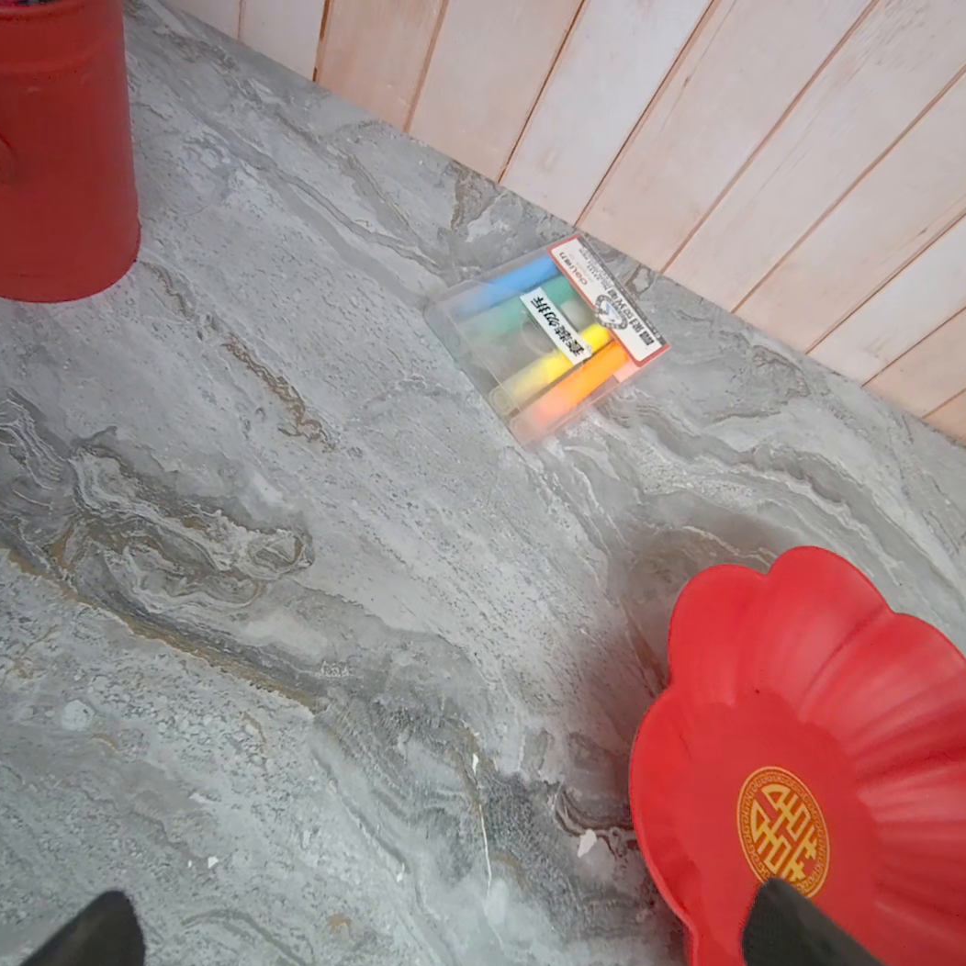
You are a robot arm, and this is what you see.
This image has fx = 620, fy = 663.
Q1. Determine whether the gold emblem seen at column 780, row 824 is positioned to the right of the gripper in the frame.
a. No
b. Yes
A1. b

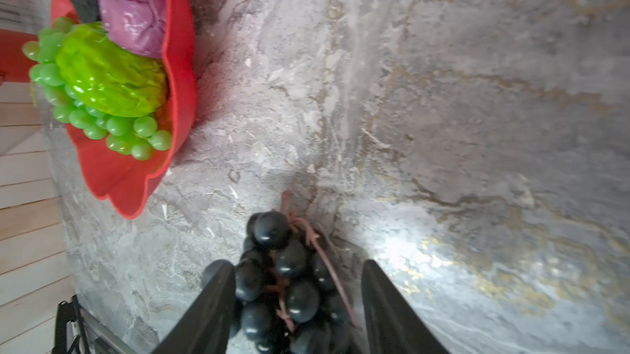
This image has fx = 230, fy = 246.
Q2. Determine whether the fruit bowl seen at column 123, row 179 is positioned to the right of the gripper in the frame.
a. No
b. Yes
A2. a

